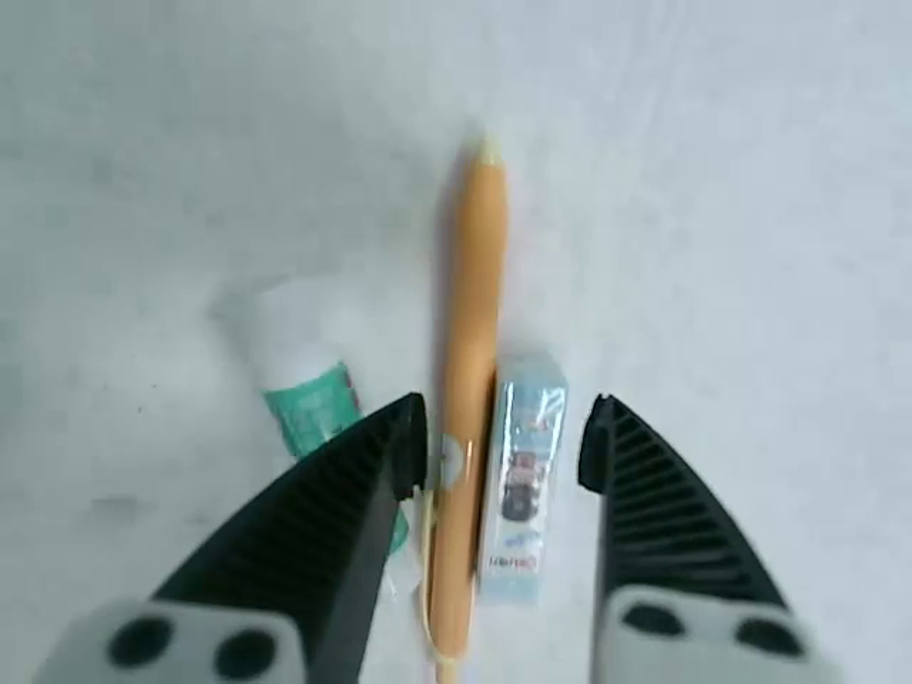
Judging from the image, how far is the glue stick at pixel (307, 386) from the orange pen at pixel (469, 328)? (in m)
0.042 meters
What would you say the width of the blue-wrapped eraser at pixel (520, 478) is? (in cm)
1.5 centimeters
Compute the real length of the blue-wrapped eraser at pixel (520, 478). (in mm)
62 millimeters
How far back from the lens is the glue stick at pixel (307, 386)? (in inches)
6.1 inches
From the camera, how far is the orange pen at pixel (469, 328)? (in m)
0.149 meters
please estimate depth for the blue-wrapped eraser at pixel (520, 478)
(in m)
0.152 meters
